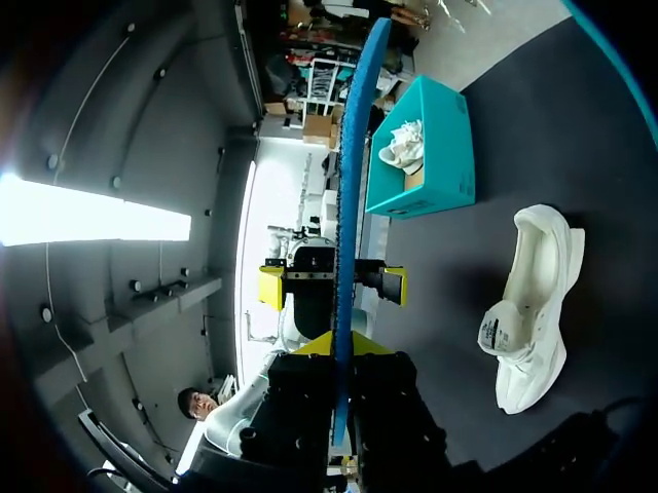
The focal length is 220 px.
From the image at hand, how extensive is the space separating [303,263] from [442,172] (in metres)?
0.31

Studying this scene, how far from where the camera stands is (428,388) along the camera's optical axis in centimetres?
44.5

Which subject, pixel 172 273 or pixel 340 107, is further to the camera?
pixel 172 273

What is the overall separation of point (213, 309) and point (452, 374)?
5.28 m

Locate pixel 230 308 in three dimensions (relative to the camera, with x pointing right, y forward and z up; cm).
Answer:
(-261.5, 442.0, -129.5)

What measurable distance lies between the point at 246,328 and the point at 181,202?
2.65 meters

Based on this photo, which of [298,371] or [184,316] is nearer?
[298,371]

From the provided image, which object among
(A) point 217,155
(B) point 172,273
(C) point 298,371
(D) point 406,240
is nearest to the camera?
(C) point 298,371

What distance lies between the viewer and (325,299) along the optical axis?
0.24m

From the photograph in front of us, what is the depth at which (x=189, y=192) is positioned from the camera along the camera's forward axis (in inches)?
123.98

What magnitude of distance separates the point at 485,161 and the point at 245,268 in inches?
191.54

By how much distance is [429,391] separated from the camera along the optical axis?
1.437 ft

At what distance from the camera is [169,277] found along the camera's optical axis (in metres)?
2.78

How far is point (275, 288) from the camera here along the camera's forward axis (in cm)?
13.4

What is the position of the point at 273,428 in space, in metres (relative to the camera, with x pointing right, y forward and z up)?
(-0.022, 0.049, -0.056)

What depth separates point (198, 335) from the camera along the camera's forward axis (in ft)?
12.80

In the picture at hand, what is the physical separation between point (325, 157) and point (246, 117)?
212.2cm

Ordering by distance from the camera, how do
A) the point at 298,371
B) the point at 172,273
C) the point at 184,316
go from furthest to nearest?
the point at 184,316 → the point at 172,273 → the point at 298,371

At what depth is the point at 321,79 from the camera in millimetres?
2619

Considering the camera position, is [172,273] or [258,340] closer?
[258,340]

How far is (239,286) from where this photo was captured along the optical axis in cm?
445.2

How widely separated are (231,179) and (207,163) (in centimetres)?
79.9

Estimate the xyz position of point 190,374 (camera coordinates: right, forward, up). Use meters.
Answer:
(-3.332, 3.273, -2.654)
